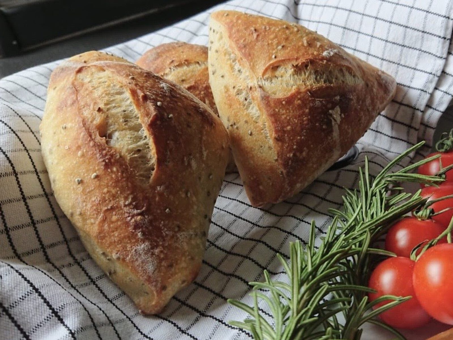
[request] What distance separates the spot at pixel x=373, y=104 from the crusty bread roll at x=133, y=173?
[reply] 13.4 cm
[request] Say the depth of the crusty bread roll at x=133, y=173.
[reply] 26.2 cm
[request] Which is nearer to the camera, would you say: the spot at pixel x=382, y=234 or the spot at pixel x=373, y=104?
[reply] the spot at pixel x=382, y=234
